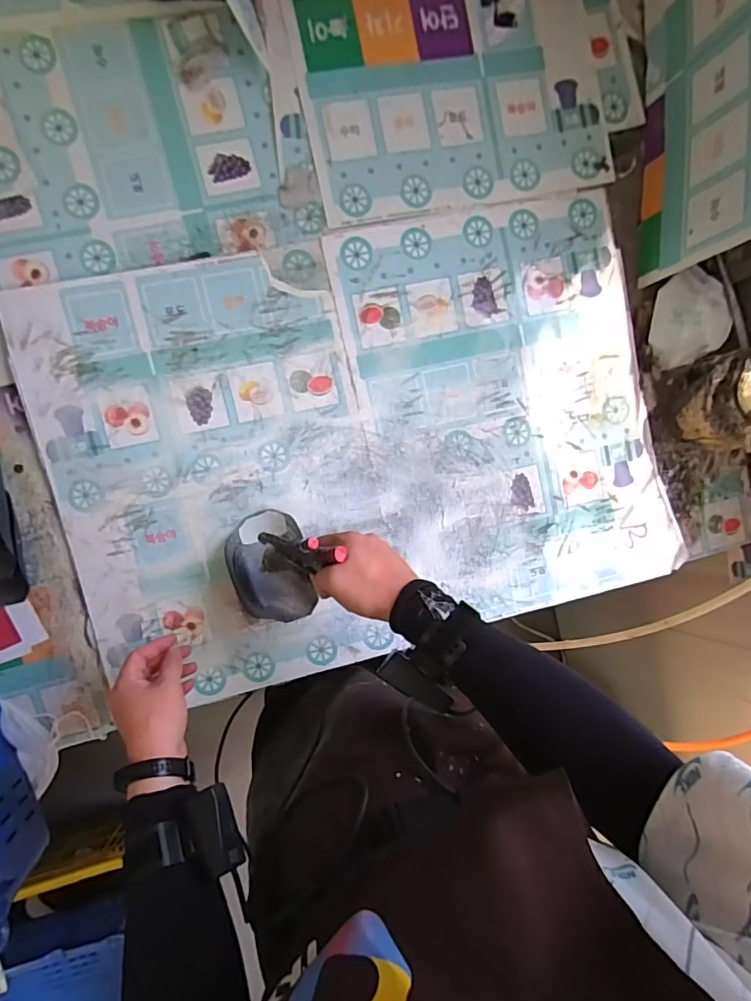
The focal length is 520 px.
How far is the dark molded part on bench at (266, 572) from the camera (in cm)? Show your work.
Edges: (272, 509), (272, 621)
Physical size ≈ 14.2 cm
Size in pixels = 621 - 509 = 112 px
Distance = focal length · physical size / size in pixels = 520 · 14.2 / 112 = 65.9 cm
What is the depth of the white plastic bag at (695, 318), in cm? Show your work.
Edges: (690, 267), (690, 364)
Physical size ≈ 13.3 cm
Size in pixels = 364 - 267 = 97 px
Distance = focal length · physical size / size in pixels = 520 · 13.3 / 97 = 71.3 cm
